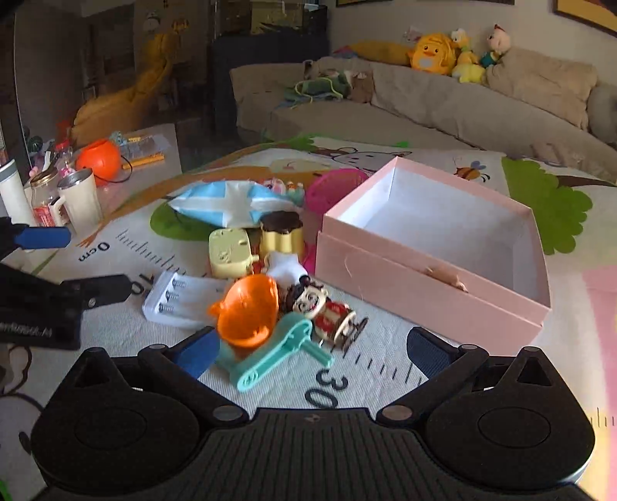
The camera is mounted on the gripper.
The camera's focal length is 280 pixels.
Input: From this vantage point, how far off is the magenta basket at (336,185)? Tell me briefly.
Output: Approximately 0.355 m.
Input: How far away does the dark lid at (281,221) sit from the point where this was shot? Tell me briefly.
Output: Depth: 0.263 m.
Input: is the teal toy at (278,351) nearer to camera compared to the orange ball at (98,158)
Output: Yes
Input: The yellow case at (230,253) — depth? Tell me briefly.
Output: It's 0.250 m away.
Input: Depth of the white mug at (81,200) from the viewer? Tell me briefly.
Output: About 0.422 m from the camera.
Input: How far apart are the dark lid at (281,221) and the point at (110,68) in real space, point to point? Tell me briefly.
Output: roughly 4.431 m
